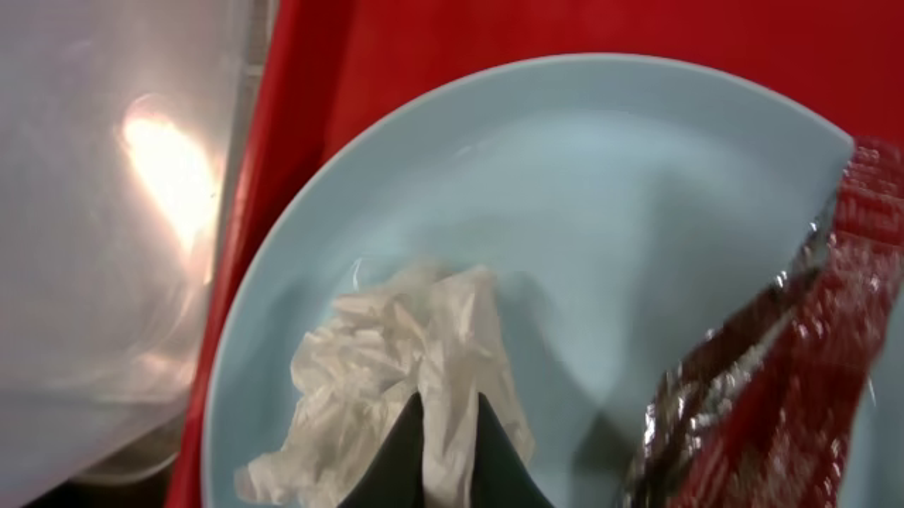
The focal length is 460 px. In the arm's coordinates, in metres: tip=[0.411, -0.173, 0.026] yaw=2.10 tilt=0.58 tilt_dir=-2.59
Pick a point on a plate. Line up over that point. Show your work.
Plate: at (619, 175)
Going straight down, the gripper lands at: (451, 394)
Gap right in the picture ~ 0.046 m
Gap up in the picture ~ 0.060 m
Picture right, in the arm's axes = (cos(yaw), sin(yaw)) = (cos(2.10), sin(2.10)) = (-0.505, 0.863)
Picture up, in the arm's axes = (-sin(yaw), cos(yaw)) = (-0.863, -0.505)
Move = gap right * picture right + gap up * picture up = 0.046 * (-0.505, 0.863) + 0.060 * (-0.863, -0.505) = (-0.075, 0.009) m
Target = tip + move = (0.411, -0.173) + (-0.075, 0.009) = (0.336, -0.164) m
Length of the move = sqrt((-0.075)**2 + 0.009**2) = 0.076 m
Lined up before moving (within 0.02 m)? 0.076 >= 0.02, so no
